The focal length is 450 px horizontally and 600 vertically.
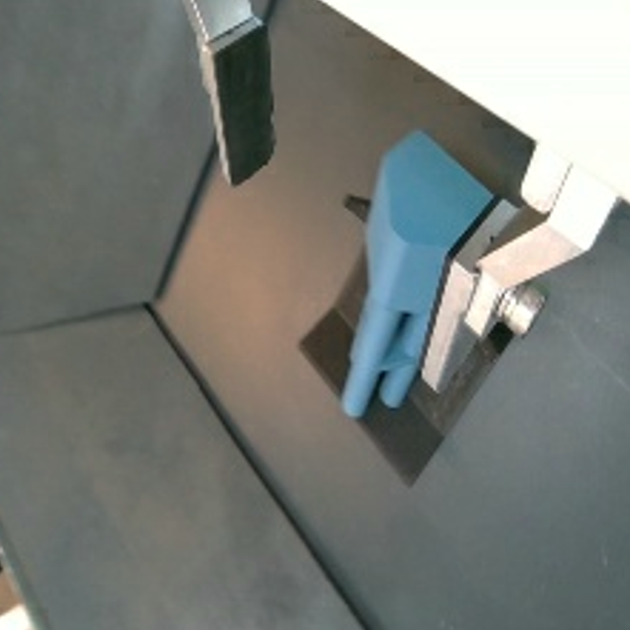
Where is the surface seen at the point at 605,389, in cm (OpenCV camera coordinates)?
(19.1, 3.7, 28.9)

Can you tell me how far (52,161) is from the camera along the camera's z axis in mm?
415

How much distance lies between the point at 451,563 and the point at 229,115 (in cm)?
31.1

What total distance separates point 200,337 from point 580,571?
36.0 centimetres

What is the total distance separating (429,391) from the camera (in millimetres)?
339

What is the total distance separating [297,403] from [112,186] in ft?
0.781

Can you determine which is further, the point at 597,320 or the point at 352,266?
the point at 352,266

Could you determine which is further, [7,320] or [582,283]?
[7,320]

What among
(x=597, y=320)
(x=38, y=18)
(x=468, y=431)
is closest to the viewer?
(x=597, y=320)

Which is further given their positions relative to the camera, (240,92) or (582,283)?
(582,283)

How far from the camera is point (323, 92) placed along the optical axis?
374 millimetres

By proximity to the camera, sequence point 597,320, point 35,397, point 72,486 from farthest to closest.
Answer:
point 35,397 > point 72,486 > point 597,320

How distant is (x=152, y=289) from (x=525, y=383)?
368 mm

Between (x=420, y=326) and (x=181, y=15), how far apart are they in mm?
286

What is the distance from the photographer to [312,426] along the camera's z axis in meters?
0.402

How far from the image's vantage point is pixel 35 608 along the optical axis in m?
0.380

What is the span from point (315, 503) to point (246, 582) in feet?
0.262

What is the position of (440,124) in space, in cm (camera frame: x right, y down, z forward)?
(9.2, -10.5, 33.0)

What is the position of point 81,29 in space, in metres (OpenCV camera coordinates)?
(-0.198, -0.181, 0.378)

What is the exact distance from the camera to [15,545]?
1.297 feet

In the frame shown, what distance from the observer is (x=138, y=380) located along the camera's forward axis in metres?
0.460

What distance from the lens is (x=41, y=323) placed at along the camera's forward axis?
1.575ft

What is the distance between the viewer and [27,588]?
0.386m
